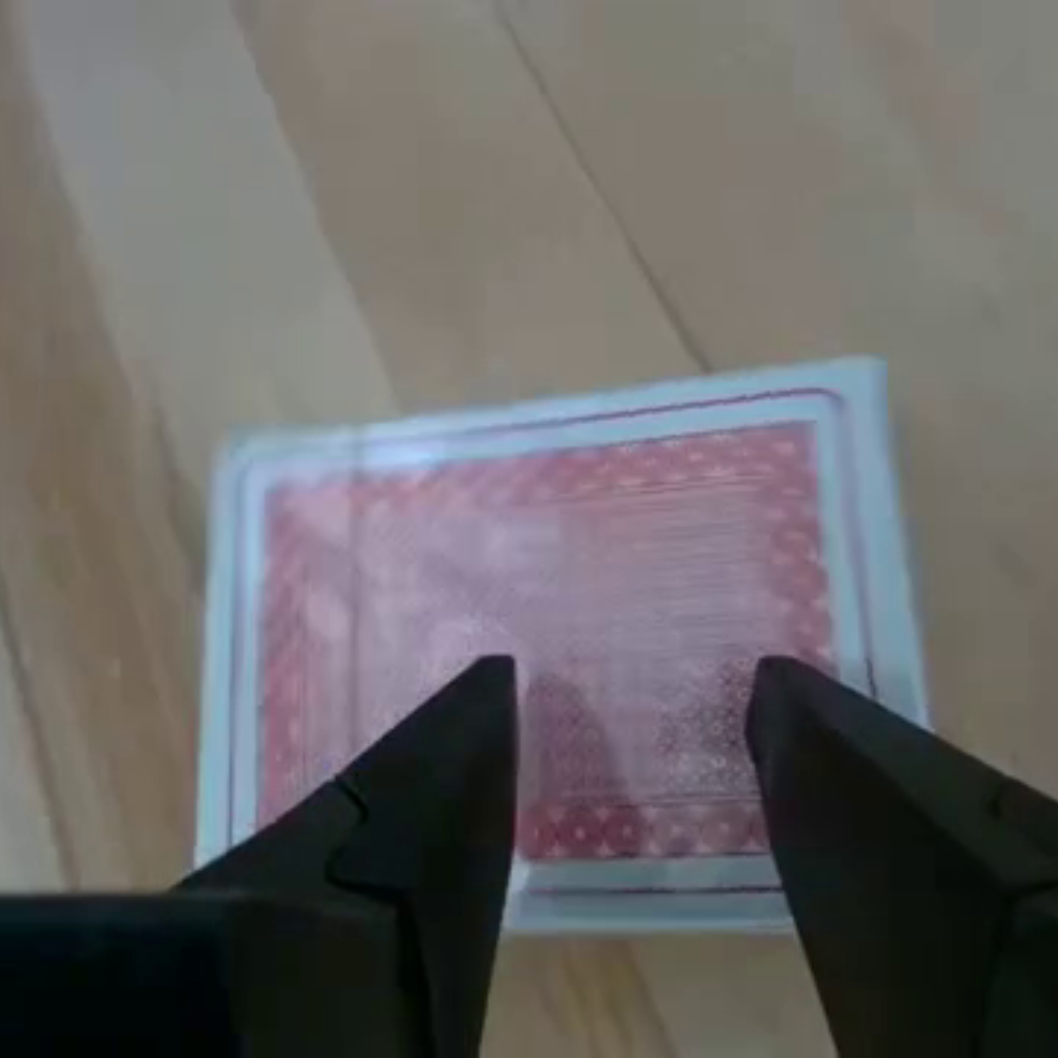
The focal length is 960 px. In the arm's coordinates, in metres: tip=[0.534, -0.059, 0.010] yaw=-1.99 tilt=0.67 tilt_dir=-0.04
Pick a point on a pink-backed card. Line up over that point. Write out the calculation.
Pink-backed card: at (559, 601)
Spot straight below the gripper: (665, 709)
Error right in the image ≈ -0.013 m
Error up in the image ≈ 0.015 m
Image right, in the arm's axes = (cos(yaw), sin(yaw)) = (cos(-1.99), sin(-1.99)) = (-0.407, -0.913)
Image up, in the arm's axes = (-sin(yaw), cos(yaw)) = (0.913, -0.407)
Move = error right * image right + error up * image up = -0.013 * (-0.407, -0.913) + 0.015 * (0.913, -0.407) = (0.019, 0.006) m
Goal = tip + move = (0.534, -0.059) + (0.019, 0.006) = (0.553, -0.053) m
Length of the move = sqrt(0.019^2 + 0.006^2) = 0.01992 m
Lined up already (within 0.02 m)? 0.01992 < 0.02, so yes
